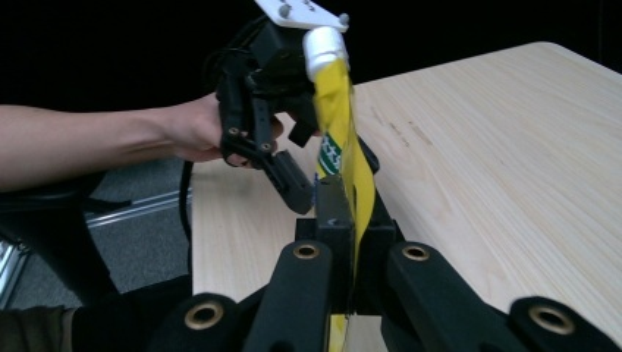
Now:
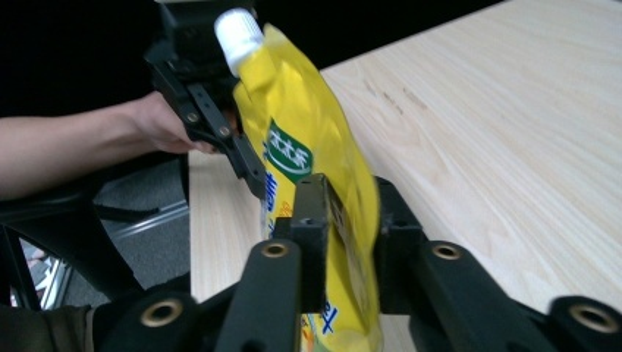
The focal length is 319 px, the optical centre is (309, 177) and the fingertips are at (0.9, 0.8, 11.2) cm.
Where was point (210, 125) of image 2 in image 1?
[255, 139]
